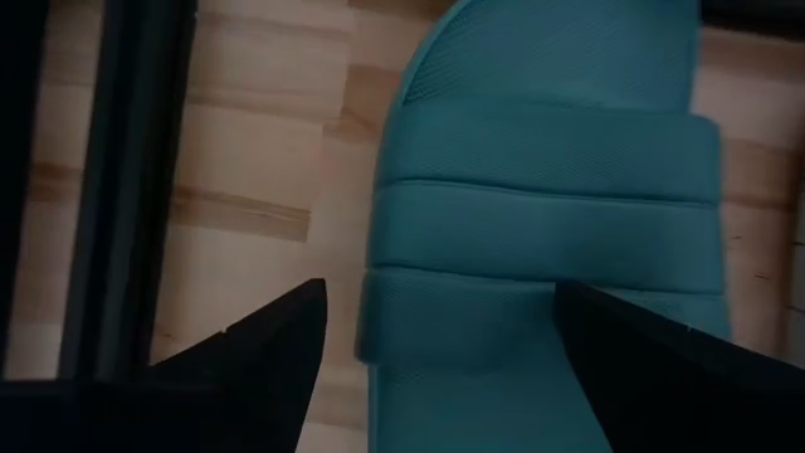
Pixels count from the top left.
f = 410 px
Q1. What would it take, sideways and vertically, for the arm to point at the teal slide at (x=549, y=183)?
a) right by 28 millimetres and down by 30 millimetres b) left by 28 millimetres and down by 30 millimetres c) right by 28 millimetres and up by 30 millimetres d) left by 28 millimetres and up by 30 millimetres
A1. c) right by 28 millimetres and up by 30 millimetres

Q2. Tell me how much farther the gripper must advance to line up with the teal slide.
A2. 10 millimetres

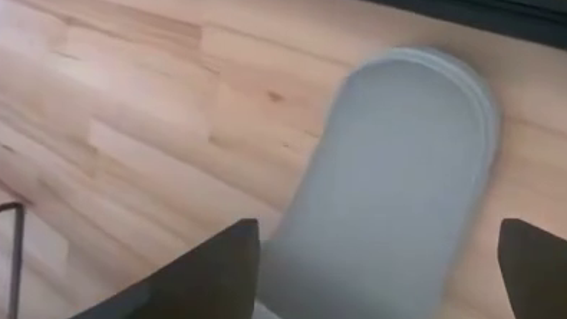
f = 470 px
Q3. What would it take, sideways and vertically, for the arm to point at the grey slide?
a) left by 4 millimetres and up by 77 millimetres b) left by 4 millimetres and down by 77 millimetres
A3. b) left by 4 millimetres and down by 77 millimetres

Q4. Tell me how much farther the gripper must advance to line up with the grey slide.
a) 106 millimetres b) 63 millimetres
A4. a) 106 millimetres

